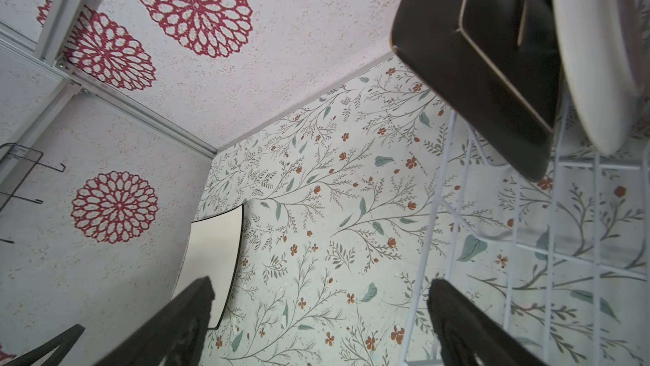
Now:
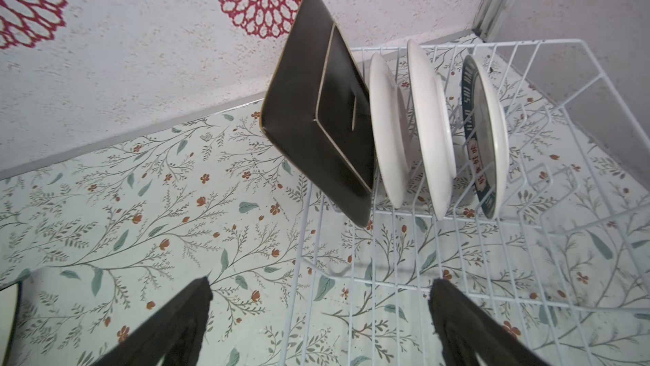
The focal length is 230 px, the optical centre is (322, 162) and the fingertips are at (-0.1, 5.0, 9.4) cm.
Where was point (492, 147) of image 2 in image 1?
out of view
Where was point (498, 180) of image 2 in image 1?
out of view
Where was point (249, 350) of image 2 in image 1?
[386, 288]
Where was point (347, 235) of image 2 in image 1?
[507, 194]
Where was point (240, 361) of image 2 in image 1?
[377, 295]
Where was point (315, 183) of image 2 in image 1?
[467, 120]
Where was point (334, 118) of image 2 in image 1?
[489, 34]
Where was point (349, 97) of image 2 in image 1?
[514, 8]
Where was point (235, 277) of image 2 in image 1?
[372, 223]
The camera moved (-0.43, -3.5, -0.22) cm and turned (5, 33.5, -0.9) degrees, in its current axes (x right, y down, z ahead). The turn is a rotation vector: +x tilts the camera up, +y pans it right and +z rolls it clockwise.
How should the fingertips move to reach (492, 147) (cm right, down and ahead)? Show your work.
Same point in image 1: out of view, so can't triangulate
Depth by eye ≈ 21.2 cm
Right of the camera = (x - centre x) · depth / focal length = (492 - 322) · 21.2 / 230 = 15.7 cm
Down from the camera = (y - centre y) · depth / focal length = (147 - 162) · 21.2 / 230 = -1.4 cm
From the fingertips = (right, down, depth) - fingertips = (15.7, -1.4, 21.2) - (-0.1, 5.0, 9.4) = (15.8, -6.4, 11.8) cm
Is that point where the fingertips would close? no
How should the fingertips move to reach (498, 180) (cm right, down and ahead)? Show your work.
Same point in image 1: out of view, so can't triangulate
Depth by eye ≈ 20.3 cm
Right of the camera = (x - centre x) · depth / focal length = (498 - 322) · 20.3 / 230 = 15.5 cm
Down from the camera = (y - centre y) · depth / focal length = (180 - 162) · 20.3 / 230 = 1.6 cm
From the fingertips = (right, down, depth) - fingertips = (15.5, 1.6, 20.3) - (-0.1, 5.0, 9.4) = (15.6, -3.4, 10.9) cm
Is that point where the fingertips would close? no
